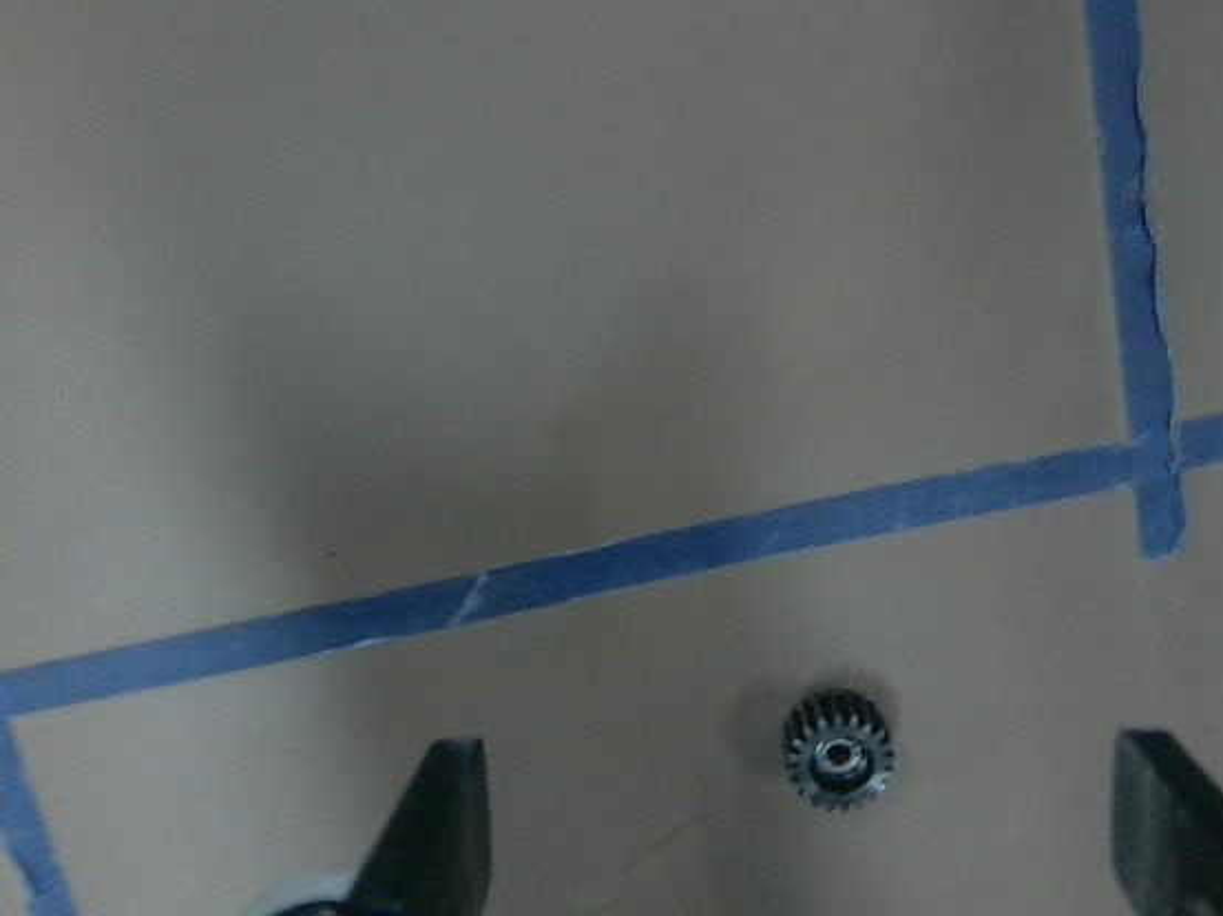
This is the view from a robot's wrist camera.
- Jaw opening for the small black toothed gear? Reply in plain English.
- Edge to edge, the small black toothed gear spans 0.9 in.
